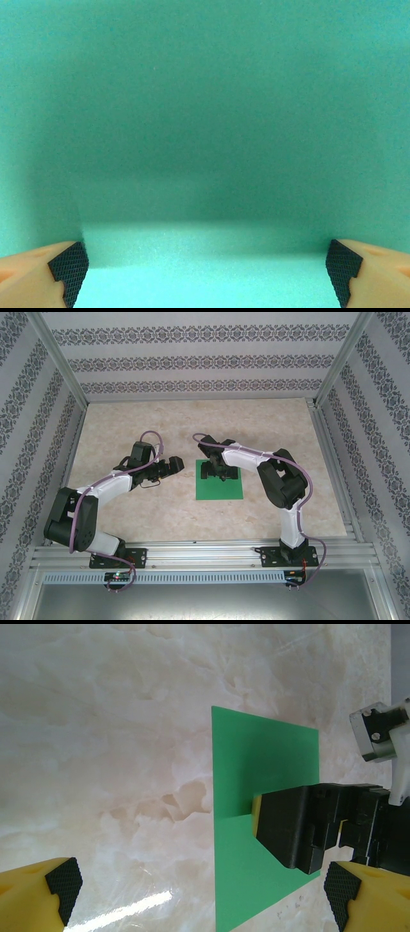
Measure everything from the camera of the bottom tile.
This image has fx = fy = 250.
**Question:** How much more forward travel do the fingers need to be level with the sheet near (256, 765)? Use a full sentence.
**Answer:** To be level with the sheet near (256, 765), the gripper must still advance 0.153 metres.

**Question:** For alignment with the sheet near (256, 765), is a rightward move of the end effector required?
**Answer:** yes

